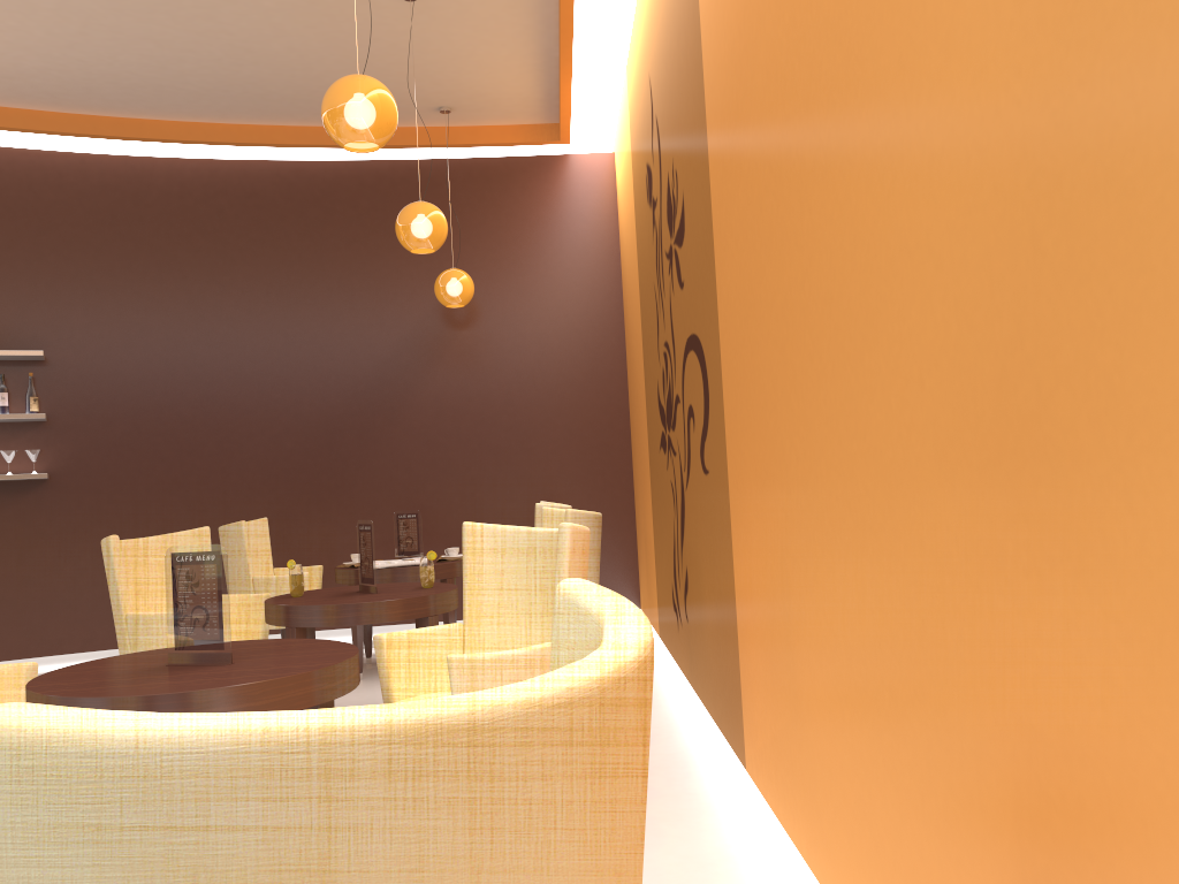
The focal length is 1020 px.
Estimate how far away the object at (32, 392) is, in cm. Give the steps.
Opposite edges: (32, 373), (31, 413)
Physical span ~ 28.9 cm
Apparent span = sqrt((32 - 31)**2 + (413 - 373)**2) = 40 px
Depth = focal length * physical span / apparent span = 1020 * 28.9 / 40 = 737.0 cm
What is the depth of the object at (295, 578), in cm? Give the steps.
Opposite edges: (292, 559), (296, 597)
Physical span ~ 17.6 cm
Apparent span = sqrt((296 - 292)**2 + (597 - 559)**2) = 38 px
Depth = focal length * physical span / apparent span = 1020 * 17.6 / 38 = 472.4 cm
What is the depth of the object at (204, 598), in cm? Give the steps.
Opposite edges: (201, 550), (200, 665)
Physical span ~ 32.5 cm
Apparent span = sqrt((201 - 200)**2 + (665 - 550)**2) = 115 px
Depth = focal length * physical span / apparent span = 1020 * 32.5 / 115 = 288.3 cm
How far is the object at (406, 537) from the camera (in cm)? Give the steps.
Opposite edges: (407, 512), (409, 557)
Physical span ~ 29.1 cm
Apparent span = sqrt((409 - 407)**2 + (557 - 512)**2) = 45 px
Depth = focal length * physical span / apparent span = 1020 * 29.1 / 45 = 659.6 cm
